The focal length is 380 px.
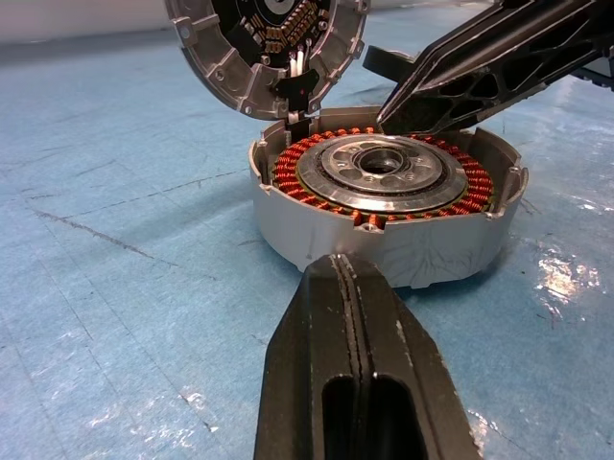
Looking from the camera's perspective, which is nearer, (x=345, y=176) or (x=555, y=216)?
(x=345, y=176)

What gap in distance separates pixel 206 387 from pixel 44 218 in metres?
0.113

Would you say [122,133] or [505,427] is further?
[122,133]

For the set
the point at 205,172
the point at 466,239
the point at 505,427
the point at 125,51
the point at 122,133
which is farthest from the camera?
the point at 125,51

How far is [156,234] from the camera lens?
0.150 metres

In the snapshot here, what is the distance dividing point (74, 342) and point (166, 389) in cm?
3.4

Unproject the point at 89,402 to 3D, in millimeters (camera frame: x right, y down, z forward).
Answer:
(-55, 44, 95)

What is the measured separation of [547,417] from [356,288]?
61mm

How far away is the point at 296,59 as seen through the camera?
14.9 cm

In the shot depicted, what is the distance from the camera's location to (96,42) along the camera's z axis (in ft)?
1.388

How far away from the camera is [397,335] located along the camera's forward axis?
6.6cm

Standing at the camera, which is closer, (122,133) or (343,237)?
(343,237)

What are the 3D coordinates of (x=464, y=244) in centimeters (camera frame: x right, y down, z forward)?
(4.7, 0.4, 11.2)

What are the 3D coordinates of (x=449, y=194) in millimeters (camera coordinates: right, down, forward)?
(45, -12, 117)

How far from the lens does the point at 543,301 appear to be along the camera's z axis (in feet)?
0.405

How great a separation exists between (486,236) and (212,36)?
108mm

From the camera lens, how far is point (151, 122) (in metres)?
0.244

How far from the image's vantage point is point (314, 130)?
16.4cm

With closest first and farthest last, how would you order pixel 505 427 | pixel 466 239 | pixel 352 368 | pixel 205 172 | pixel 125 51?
pixel 352 368, pixel 505 427, pixel 466 239, pixel 205 172, pixel 125 51

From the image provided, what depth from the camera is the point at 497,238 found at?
0.117 meters

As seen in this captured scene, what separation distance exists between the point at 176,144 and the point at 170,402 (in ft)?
0.526

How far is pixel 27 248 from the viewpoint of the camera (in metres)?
0.142

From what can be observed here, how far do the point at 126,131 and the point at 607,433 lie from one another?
256 mm
